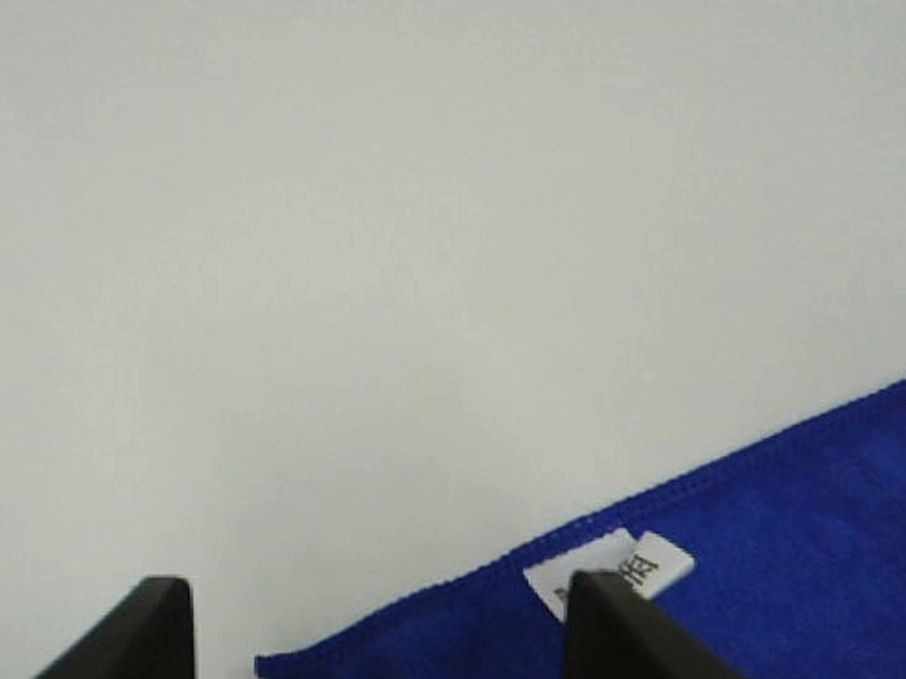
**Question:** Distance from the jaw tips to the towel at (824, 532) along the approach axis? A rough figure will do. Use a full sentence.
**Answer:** The remaining forward travel before the fingers are even with the towel at (824, 532) is 7 cm.

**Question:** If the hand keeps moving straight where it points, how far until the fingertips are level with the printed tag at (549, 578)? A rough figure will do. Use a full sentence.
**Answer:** The fingertips would come level with the printed tag at (549, 578) after a forward move of 7 cm.

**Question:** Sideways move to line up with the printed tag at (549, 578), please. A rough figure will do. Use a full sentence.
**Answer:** The side-to-side move that centers the gripper on the printed tag at (549, 578) is 4 cm to the right.

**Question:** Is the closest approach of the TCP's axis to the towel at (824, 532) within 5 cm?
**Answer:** No

